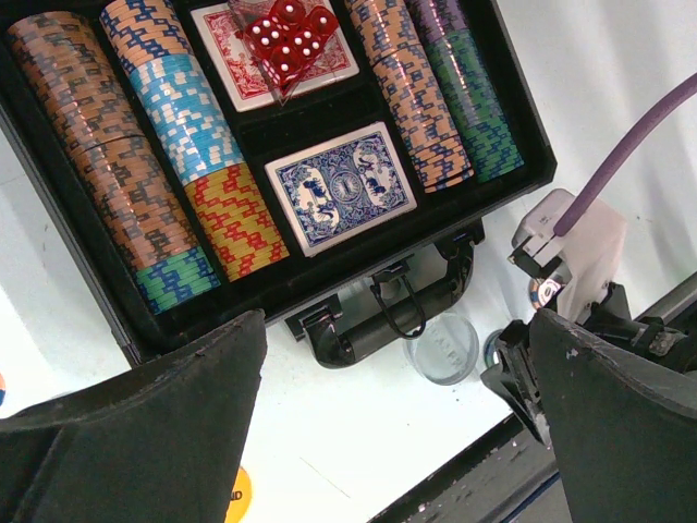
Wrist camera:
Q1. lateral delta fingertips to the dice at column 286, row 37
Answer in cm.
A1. left 6.6

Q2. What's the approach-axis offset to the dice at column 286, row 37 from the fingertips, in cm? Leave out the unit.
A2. 20.1

